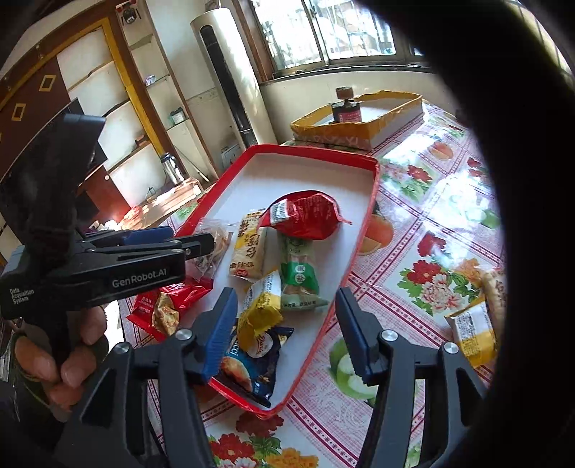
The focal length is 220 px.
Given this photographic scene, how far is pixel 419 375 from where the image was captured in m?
0.063

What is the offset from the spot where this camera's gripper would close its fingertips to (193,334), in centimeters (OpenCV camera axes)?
(-3.7, 0.1, -5.3)

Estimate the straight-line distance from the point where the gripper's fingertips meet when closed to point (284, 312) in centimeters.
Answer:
6.5

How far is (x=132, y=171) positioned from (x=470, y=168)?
2.196 m

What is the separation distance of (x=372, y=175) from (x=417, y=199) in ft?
0.233

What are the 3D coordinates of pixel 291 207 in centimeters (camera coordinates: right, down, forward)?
(0.5, -2.6, 19.4)

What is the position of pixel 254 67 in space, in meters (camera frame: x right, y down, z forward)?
(-0.286, -1.564, 1.590)

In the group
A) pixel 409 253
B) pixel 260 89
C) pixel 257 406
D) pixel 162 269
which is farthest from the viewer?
pixel 260 89

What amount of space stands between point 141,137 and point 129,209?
2.213 feet

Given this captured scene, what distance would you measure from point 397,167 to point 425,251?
14.4 cm

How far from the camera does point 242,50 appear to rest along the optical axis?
53.43 inches

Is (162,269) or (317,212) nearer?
(162,269)

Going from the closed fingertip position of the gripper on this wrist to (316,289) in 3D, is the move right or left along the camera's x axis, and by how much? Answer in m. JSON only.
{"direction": "right", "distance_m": 0.026}

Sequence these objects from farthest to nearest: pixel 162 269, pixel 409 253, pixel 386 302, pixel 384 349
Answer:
pixel 409 253, pixel 386 302, pixel 162 269, pixel 384 349

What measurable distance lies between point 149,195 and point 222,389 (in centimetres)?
211.8

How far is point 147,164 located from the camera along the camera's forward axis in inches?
64.78

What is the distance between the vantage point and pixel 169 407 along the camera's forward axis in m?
0.042

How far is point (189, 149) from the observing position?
1818 millimetres

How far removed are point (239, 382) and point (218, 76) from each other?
2020 mm

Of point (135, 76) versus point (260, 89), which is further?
point (260, 89)

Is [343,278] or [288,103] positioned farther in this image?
[288,103]

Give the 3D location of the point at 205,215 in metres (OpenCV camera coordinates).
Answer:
(-0.109, -0.030, 0.286)

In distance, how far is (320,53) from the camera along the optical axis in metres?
1.221

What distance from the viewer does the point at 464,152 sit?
298 mm

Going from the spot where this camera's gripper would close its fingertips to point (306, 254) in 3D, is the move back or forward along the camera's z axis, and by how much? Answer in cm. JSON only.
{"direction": "forward", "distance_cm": 6.5}

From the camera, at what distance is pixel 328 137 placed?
0.348 m

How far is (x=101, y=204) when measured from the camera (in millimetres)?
1487
